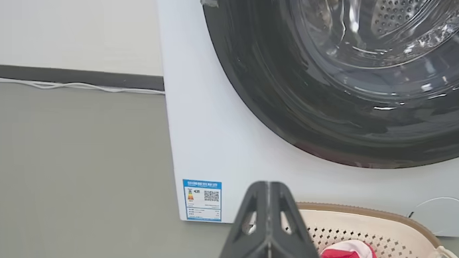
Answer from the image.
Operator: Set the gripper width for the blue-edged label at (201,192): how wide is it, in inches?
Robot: 2.5
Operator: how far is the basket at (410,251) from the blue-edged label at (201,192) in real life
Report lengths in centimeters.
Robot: 36.1
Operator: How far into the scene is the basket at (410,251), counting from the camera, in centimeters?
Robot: 51.8
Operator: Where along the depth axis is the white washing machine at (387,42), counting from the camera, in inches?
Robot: 17.2
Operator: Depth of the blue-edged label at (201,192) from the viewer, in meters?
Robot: 0.571
